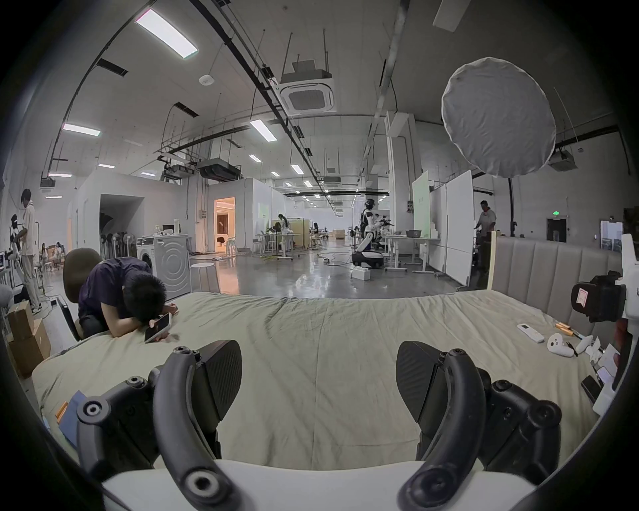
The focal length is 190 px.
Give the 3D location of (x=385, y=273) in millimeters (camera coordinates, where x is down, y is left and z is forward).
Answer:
(341, -1304, 3598)

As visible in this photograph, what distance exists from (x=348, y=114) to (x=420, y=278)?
557.7 centimetres

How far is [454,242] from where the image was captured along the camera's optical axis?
2.71 m

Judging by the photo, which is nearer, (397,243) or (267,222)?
(397,243)

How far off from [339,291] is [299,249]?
4.57m

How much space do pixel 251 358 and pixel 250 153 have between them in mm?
7927

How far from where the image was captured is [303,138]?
6471 mm

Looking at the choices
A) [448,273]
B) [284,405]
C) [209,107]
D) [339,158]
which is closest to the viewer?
[284,405]

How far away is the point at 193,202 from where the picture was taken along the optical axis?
241.99 inches

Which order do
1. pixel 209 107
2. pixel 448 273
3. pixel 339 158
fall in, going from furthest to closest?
1. pixel 339 158
2. pixel 209 107
3. pixel 448 273

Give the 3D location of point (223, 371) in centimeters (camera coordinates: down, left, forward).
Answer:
(6.2, 5.2, 8.2)

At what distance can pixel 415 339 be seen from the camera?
21.66 inches

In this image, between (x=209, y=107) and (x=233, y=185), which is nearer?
(x=209, y=107)

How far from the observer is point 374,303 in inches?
35.83

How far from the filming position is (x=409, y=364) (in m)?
0.09

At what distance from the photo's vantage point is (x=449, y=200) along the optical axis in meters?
2.82

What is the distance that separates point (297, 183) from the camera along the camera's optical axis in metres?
7.58

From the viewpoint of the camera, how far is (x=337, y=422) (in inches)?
10.72

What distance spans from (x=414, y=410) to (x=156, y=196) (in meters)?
7.92

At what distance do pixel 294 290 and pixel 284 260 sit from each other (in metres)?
2.63

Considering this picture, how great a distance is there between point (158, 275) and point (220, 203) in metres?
6.11

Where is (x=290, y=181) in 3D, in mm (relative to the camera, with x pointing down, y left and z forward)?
(-3189, 1227, 7607)
